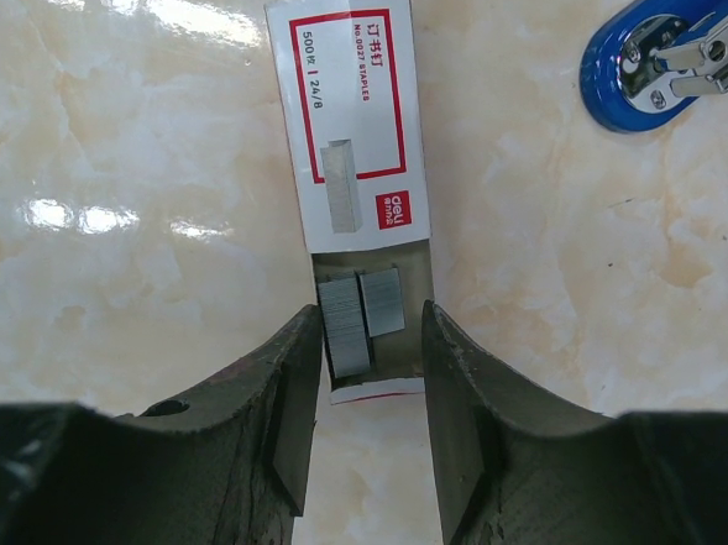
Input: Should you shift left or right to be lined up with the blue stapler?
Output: Right
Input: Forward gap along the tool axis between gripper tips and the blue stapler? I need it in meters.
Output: Approx. 0.049 meters
